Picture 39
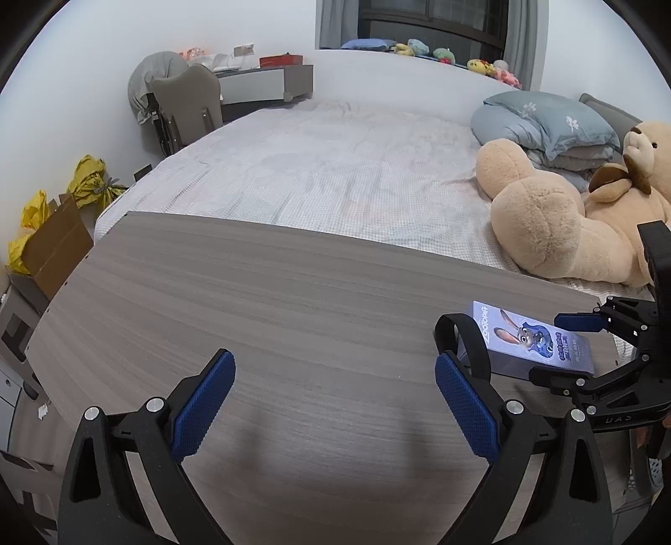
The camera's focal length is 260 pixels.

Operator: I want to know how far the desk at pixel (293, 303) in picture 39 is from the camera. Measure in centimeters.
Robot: Roughly 22.0cm from the viewpoint.
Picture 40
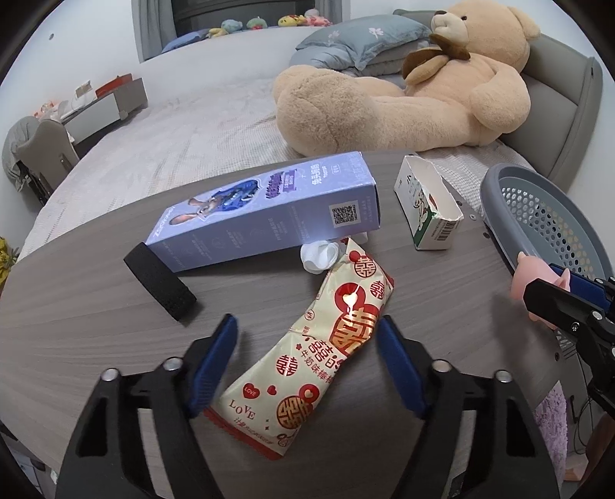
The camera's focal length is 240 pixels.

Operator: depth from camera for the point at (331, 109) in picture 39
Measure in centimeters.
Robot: Its depth is about 116.7cm.
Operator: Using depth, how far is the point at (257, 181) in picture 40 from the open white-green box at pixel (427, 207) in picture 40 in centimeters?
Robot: approx 11.4cm
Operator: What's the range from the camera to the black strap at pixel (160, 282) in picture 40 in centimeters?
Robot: Estimated at 11.8cm.
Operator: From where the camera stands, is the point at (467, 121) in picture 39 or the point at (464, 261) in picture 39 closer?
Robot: The point at (464, 261) in picture 39 is nearer the lens.
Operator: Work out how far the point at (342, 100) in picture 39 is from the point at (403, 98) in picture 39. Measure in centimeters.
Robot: It's about 39.4cm.
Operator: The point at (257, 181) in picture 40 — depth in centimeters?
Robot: Depth: 13.7cm.
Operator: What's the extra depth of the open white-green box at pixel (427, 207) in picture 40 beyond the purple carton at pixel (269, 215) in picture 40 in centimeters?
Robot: Approximately 2.8cm.
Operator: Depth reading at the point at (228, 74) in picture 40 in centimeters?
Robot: That's 114.8cm.
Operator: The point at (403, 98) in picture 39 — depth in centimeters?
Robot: Estimated at 125.8cm.
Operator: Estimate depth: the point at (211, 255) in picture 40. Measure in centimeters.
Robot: Approximately 14.0cm.
